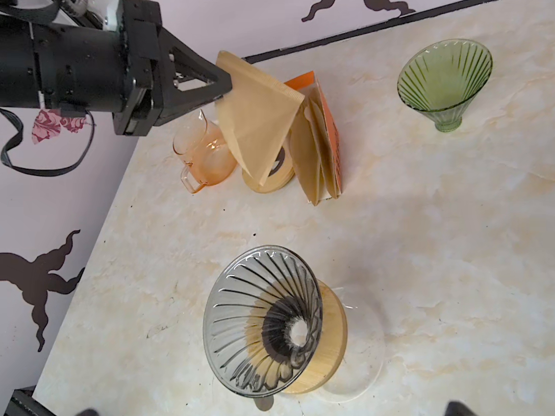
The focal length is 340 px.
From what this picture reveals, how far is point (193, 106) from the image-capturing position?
0.307 metres

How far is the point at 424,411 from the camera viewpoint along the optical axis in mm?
335

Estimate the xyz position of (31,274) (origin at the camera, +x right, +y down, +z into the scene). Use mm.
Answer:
(-518, 132, 704)

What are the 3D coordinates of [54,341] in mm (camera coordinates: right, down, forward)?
(-451, 255, 672)

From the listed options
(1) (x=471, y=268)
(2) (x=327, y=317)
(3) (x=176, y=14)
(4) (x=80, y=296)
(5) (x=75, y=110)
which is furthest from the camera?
(3) (x=176, y=14)

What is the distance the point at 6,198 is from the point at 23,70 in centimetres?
57.6

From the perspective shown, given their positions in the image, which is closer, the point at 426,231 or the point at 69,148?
the point at 426,231

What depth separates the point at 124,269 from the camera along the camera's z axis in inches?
26.01

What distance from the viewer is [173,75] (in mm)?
287

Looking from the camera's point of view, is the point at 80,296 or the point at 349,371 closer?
the point at 349,371

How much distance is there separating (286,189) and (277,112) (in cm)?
19.7

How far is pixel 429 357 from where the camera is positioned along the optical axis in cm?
35.3

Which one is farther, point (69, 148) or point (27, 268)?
point (69, 148)

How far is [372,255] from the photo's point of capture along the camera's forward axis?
0.430 meters

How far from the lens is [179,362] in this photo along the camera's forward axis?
0.504 metres

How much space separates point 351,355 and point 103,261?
0.551 metres

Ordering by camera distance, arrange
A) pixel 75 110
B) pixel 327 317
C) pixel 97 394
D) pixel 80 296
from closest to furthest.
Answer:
pixel 75 110 → pixel 327 317 → pixel 97 394 → pixel 80 296

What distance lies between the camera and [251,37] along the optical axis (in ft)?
2.413

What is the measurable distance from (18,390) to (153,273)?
0.387m

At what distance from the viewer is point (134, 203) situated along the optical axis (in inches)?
28.97

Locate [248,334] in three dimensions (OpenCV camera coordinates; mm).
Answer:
(-27, 107, 302)

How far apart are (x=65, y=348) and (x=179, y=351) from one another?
301 millimetres

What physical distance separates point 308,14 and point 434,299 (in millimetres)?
524
